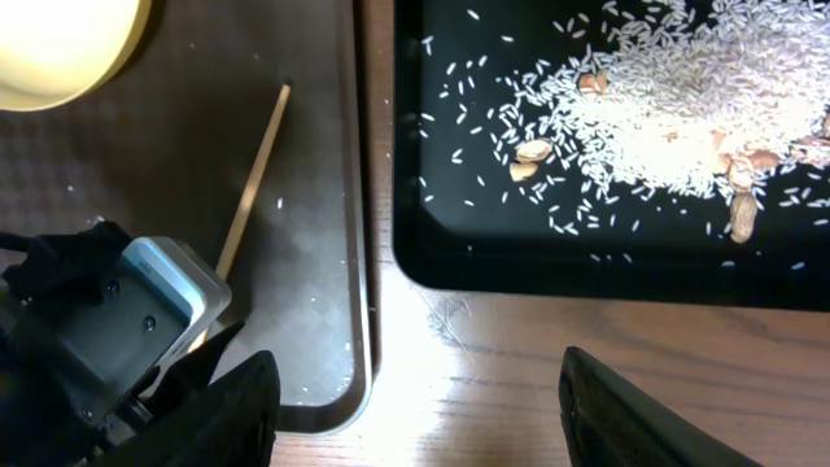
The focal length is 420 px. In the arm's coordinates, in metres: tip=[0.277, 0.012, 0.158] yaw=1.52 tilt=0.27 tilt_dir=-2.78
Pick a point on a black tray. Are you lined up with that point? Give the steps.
Black tray: at (485, 247)
Going straight down, the gripper lands at: (443, 239)
Offset right in the image: about 0.026 m
Offset up in the image: about -0.004 m
Image right, in the arm's axes = (cos(yaw), sin(yaw)) = (cos(1.52), sin(1.52)) = (0.051, 0.999)
Image up, in the arm's axes = (-sin(yaw), cos(yaw)) = (-0.999, 0.051)
Move = offset right * image right + offset up * image up = 0.026 * (0.051, 0.999) + (-0.004) * (-0.999, 0.051) = (0.005, 0.026) m
New position = tip + move = (0.277, 0.012) + (0.005, 0.026) = (0.282, 0.038) m
Distance to move = sqrt(0.005^2 + 0.026^2) = 0.026 m
Lined up (within 0.02 m)? 0.026 >= 0.02, so no
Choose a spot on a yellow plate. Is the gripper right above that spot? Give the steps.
Yellow plate: at (68, 38)
Going straight down, the gripper lands at: (443, 239)
Offset right in the image: about -0.236 m
Offset up in the image: about 0.122 m
Image right, in the arm's axes = (cos(yaw), sin(yaw)) = (cos(1.52), sin(1.52)) = (0.051, 0.999)
Image up, in the arm's axes = (-sin(yaw), cos(yaw)) = (-0.999, 0.051)
Move = offset right * image right + offset up * image up = -0.236 * (0.051, 0.999) + 0.122 * (-0.999, 0.051) = (-0.134, -0.230) m
New position = tip + move = (0.277, 0.012) + (-0.134, -0.230) = (0.143, -0.218) m
Distance to move = sqrt((-0.134)^2 + (-0.230)^2) = 0.266 m
Lined up (within 0.02 m)? 0.266 >= 0.02, so no
